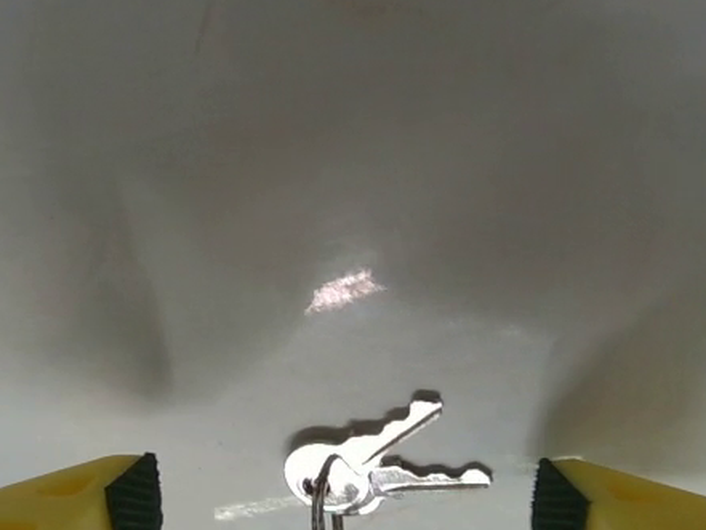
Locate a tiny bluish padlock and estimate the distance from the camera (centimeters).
I can't spot any tiny bluish padlock.
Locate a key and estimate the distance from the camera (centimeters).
351,473, 10.4 cm
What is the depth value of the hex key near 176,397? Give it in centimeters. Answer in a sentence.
I can't answer that: there isn't a hex key in the photo.
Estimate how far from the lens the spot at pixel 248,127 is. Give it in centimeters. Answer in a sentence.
The camera is 7.6 cm from the spot at pixel 248,127.
